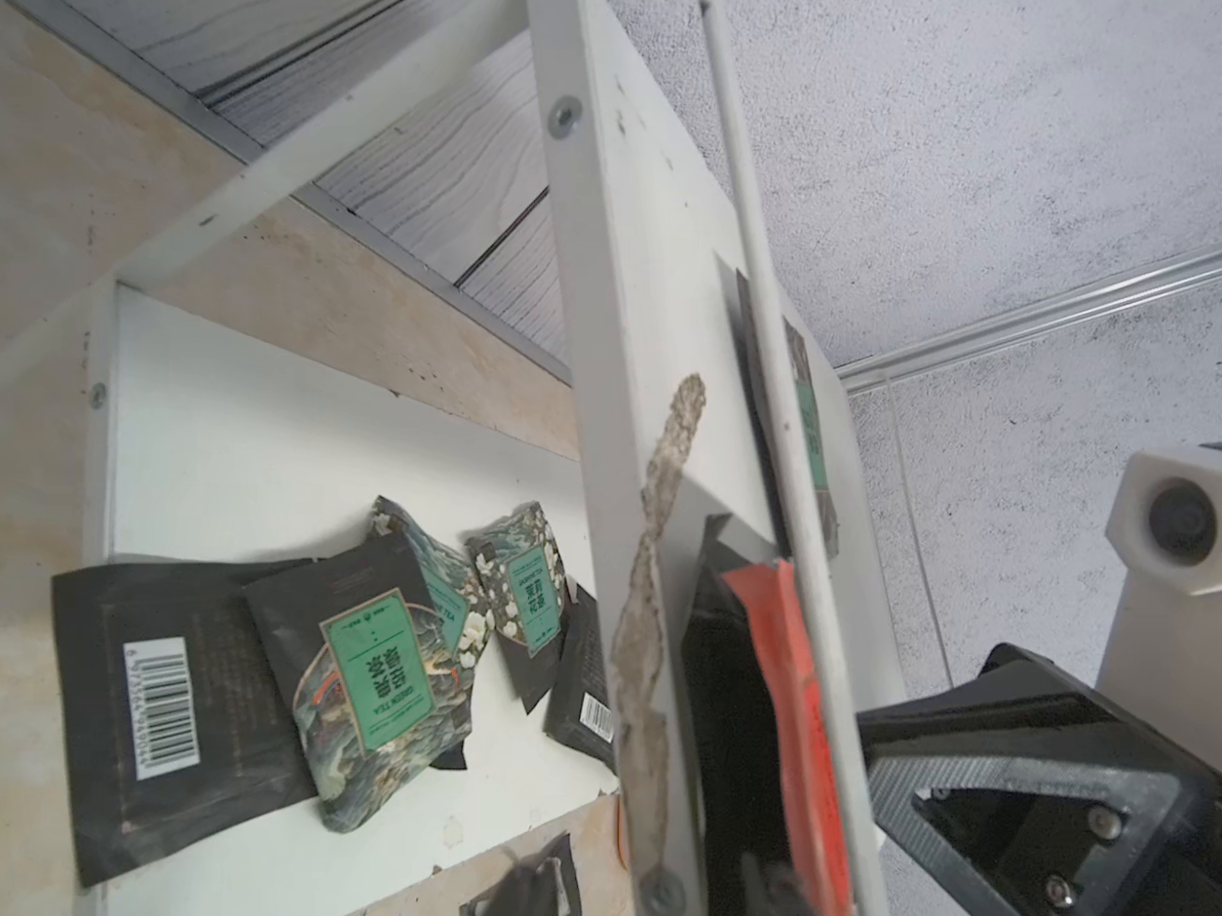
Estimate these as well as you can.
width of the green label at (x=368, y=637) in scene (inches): 1.2
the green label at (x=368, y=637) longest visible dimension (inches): 1.9
